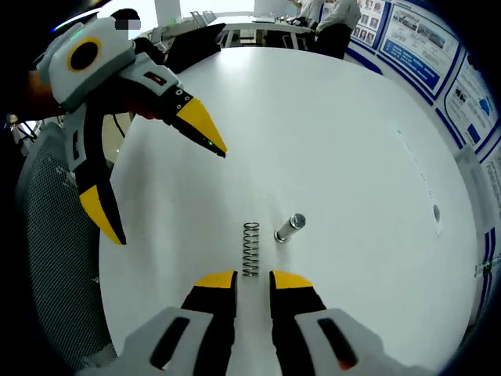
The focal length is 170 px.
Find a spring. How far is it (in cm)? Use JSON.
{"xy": [251, 227], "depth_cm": 16.1}
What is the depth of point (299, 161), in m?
0.199
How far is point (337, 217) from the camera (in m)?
0.170
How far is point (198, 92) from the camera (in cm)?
26.9
